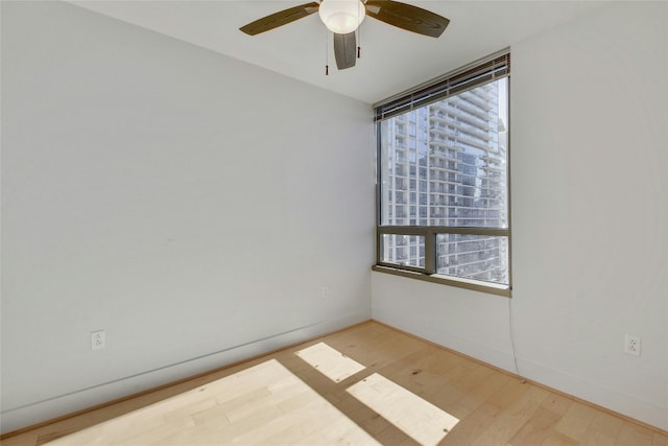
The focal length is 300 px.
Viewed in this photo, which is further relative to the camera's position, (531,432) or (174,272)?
(174,272)

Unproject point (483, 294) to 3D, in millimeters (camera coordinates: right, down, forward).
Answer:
(1189, 564, 2379)

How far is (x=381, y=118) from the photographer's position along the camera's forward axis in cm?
330

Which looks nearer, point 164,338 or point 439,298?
point 164,338

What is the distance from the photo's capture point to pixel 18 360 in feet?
5.43

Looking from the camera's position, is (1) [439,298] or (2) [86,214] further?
(1) [439,298]

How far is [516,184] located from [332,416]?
1995mm

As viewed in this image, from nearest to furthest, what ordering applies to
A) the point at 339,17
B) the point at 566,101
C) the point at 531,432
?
1. the point at 339,17
2. the point at 531,432
3. the point at 566,101

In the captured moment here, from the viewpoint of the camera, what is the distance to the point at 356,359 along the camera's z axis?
245 centimetres

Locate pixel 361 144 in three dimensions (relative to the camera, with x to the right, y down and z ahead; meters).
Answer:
(0.30, -0.85, 3.25)

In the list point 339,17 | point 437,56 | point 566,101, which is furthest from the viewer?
point 437,56

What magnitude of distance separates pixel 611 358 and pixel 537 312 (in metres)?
0.43

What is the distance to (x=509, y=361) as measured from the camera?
223 centimetres

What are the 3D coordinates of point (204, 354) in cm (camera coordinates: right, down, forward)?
(-98, 99, 226)

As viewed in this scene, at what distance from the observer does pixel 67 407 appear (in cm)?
178

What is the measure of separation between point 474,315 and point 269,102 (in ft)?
8.09

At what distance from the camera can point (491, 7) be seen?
5.93 ft

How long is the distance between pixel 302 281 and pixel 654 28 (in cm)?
285

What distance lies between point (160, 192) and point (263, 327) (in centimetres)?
135

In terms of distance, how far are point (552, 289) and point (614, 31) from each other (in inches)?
63.0

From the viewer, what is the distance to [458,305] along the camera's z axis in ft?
8.33

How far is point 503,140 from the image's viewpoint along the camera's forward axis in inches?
92.0

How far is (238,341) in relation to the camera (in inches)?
95.4
